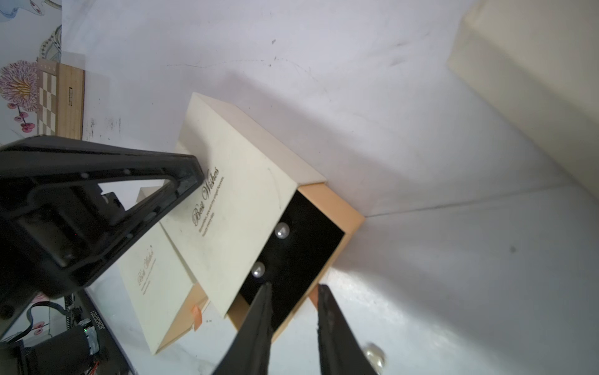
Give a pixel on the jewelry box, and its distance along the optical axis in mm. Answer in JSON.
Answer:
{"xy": [233, 195], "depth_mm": 115}

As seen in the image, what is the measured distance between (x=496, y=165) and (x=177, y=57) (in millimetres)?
246

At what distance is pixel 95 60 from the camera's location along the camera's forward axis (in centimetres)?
30.7

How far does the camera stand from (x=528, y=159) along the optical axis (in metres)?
0.081

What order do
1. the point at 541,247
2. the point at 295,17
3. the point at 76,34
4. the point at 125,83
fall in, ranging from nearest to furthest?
the point at 541,247 → the point at 295,17 → the point at 125,83 → the point at 76,34

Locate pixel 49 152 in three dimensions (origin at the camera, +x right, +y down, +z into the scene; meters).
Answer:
(-0.101, -0.011, 0.086)

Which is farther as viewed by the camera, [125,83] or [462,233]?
[125,83]

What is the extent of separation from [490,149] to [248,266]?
12.1 centimetres

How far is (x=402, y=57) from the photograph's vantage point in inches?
3.99

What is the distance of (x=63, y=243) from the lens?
0.302 ft

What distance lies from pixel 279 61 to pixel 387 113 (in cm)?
7.8

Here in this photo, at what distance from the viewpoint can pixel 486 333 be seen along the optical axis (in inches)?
3.53

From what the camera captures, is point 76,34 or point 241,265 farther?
point 76,34

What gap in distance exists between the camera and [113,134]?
0.281 m

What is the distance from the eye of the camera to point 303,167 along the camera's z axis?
118mm

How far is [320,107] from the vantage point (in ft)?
0.408

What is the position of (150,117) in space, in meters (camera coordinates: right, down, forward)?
(-0.155, -0.065, 0.228)

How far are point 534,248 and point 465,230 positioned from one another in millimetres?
21
